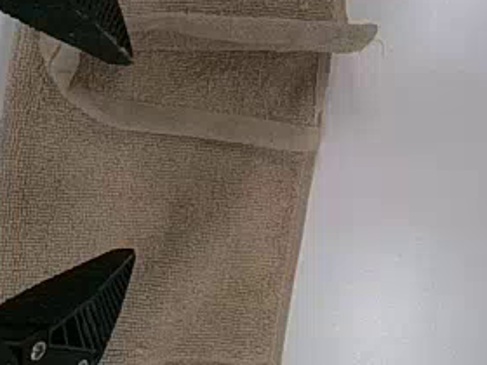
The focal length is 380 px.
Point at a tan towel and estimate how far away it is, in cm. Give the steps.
Pixel: (157, 150)
Endpoints: (4, 116), (312, 171)
Size in pixels = √((312 − 4)² + (171 − 116)²) = 313 px
Actual size ≈ 17.3 cm
Depth = focal length × actual size ÷ size in pixels = 380 × 17.3 ÷ 313 = 21.0 cm
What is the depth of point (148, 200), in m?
0.22
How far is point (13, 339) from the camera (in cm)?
10.3
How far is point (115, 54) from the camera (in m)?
0.17
